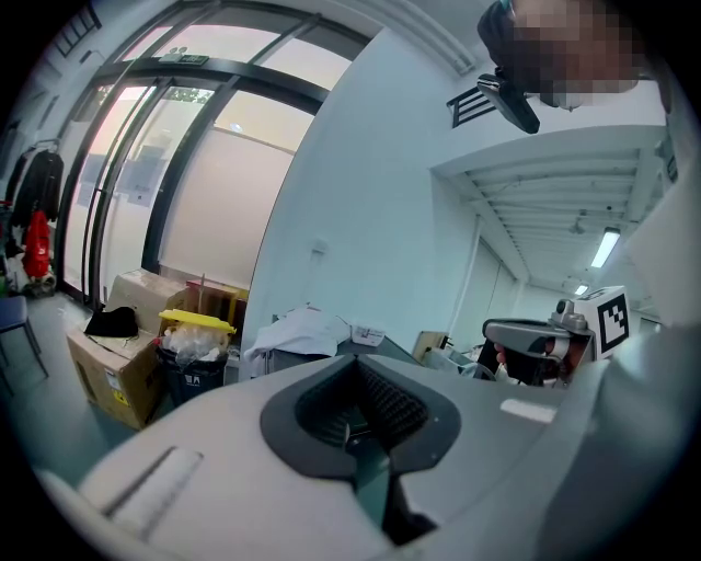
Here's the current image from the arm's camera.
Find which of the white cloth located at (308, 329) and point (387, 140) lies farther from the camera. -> point (387, 140)
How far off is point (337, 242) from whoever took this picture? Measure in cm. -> 113.5 centimetres
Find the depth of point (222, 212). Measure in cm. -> 103.3 centimetres
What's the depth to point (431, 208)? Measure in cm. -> 147.2 centimetres
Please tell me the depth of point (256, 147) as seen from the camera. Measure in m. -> 1.028 metres
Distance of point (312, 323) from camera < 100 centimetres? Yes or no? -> yes
